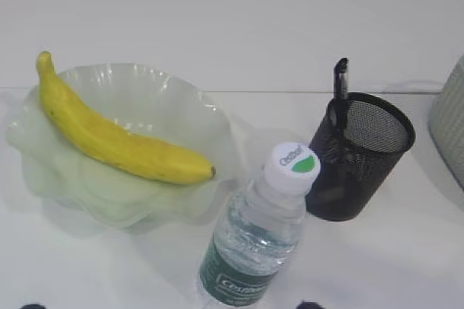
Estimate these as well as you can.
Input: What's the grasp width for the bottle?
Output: Around 5.4 cm, I'd say.
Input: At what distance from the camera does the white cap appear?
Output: Roughly 29.2 cm from the viewpoint.
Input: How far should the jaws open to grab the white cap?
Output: It's about 3.0 cm across.
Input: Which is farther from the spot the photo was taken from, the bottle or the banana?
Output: The more distant is the banana.
